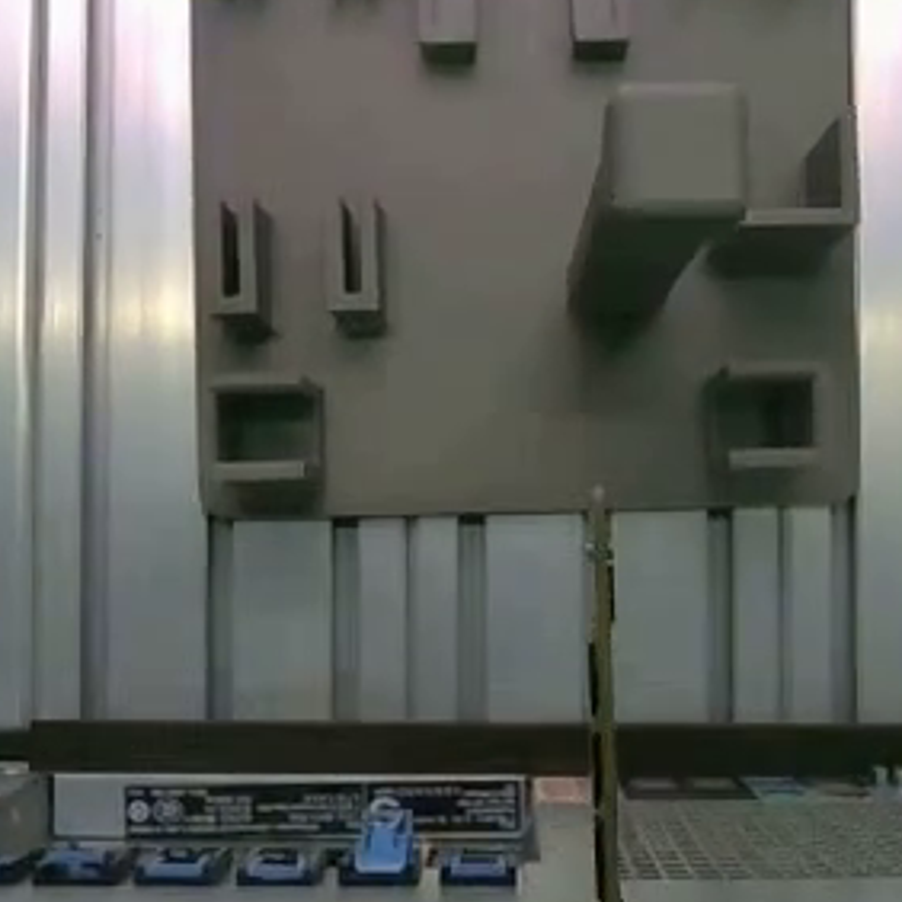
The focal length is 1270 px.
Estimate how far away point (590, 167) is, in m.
0.40
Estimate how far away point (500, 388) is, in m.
0.40
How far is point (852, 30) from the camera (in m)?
0.41
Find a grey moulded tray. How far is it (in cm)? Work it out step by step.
Pixel: (529, 171)
Opposite edges: (196, 170), (855, 152)
Size in the image = √((855 - 196)² + (170 - 152)²) = 659 px
Real size ≈ 20.1 cm
Depth = focal length · real size / size in the image = 1270 · 20.1 / 659 = 38.7 cm
